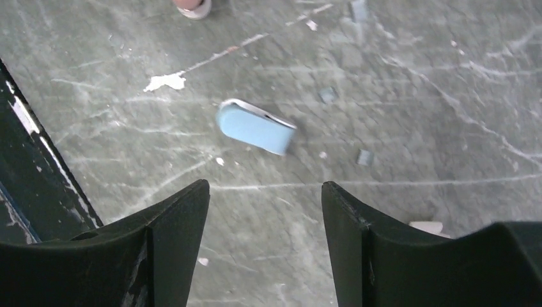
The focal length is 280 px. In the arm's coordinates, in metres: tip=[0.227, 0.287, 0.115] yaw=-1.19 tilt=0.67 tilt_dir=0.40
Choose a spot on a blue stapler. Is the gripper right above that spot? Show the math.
Blue stapler: pixel (247, 124)
Going straight down, the gripper lands at: (271, 149)
Error right in the image ≈ -0.017 m
Error up in the image ≈ 0.028 m
Image right, in the arm's axes = (cos(yaw), sin(yaw)) = (cos(-1.19), sin(-1.19)) = (0.372, -0.928)
Image up, in the arm's axes = (-sin(yaw), cos(yaw)) = (0.928, 0.372)
Move = error right × image right + error up × image up = -0.017 × (0.372, -0.928) + 0.028 × (0.928, 0.372) = (0.020, 0.026) m
Target = tip + move = (0.227, 0.287) + (0.020, 0.026) = (0.247, 0.313) m
Distance to move = √(0.020² + 0.026²) = 0.033 m
Lined up (within 0.02 m)? 0.033 ≥ 0.02, so no
